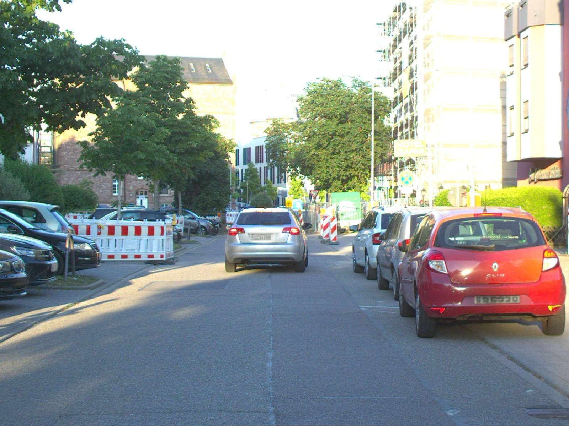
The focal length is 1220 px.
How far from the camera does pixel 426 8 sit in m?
71.2

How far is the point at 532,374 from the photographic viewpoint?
11398 mm

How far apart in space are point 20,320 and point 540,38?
39.0 m

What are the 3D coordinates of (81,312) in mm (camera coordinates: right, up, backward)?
(-2966, -1453, -17835)

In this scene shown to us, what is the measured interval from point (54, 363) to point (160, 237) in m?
19.5

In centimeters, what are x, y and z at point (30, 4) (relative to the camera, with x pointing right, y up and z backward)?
(-469, 382, -2248)

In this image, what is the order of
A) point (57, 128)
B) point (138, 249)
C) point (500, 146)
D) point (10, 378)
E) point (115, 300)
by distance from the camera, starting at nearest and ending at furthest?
point (10, 378) → point (115, 300) → point (57, 128) → point (138, 249) → point (500, 146)

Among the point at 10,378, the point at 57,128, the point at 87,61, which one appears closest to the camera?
the point at 10,378

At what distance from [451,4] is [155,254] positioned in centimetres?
4099

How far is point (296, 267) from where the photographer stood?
26.3 meters

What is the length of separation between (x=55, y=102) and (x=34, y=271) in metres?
5.11

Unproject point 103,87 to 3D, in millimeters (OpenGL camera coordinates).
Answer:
(-3264, 2255, -22021)

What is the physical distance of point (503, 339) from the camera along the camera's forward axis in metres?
14.0

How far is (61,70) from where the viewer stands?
21.6m

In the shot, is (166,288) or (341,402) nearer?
(341,402)

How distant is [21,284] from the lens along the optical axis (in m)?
17.1

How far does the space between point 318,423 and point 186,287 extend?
1404cm

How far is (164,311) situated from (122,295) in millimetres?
3388

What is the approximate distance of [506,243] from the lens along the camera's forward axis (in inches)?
541

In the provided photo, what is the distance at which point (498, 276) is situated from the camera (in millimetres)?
13527

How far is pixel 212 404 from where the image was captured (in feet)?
31.2

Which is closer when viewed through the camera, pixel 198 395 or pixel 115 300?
pixel 198 395

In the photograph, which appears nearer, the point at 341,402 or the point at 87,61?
the point at 341,402
